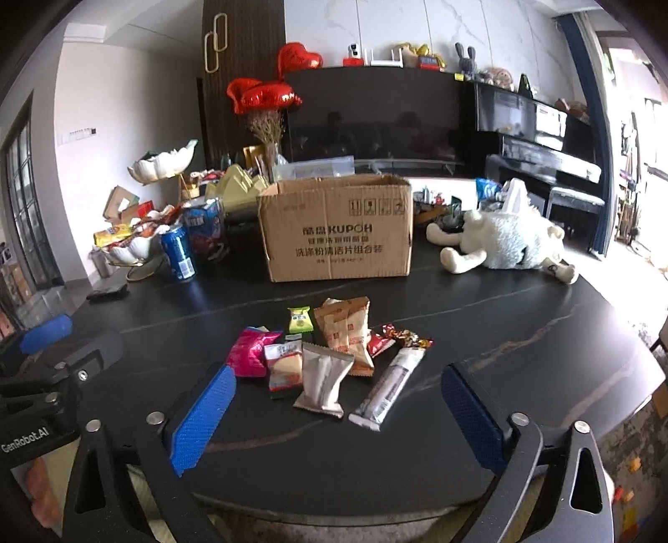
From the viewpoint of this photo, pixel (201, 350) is 1.0 ft away.
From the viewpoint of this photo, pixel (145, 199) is 6.8 ft away.
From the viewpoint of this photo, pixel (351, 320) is 0.9 ft away.
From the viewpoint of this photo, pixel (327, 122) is 4.8 ft away.
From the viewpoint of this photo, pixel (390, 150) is 5.2 ft away.
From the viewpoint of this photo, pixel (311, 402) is 0.7 ft away.
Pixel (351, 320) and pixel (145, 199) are 9.6 ft apart.
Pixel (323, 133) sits 4.9 ft from the camera.
